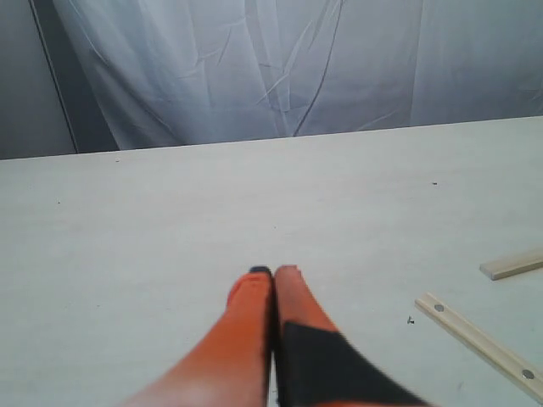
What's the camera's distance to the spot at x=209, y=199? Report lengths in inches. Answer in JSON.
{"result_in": 21.4}
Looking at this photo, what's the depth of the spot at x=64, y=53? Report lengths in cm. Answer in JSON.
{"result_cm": 85.2}
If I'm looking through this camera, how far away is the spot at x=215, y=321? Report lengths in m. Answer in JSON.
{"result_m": 0.362}
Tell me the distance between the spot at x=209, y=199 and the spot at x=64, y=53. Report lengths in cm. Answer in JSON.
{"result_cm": 53.7}
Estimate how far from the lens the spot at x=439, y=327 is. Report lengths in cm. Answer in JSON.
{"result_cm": 34.4}
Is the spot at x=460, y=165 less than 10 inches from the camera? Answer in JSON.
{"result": false}
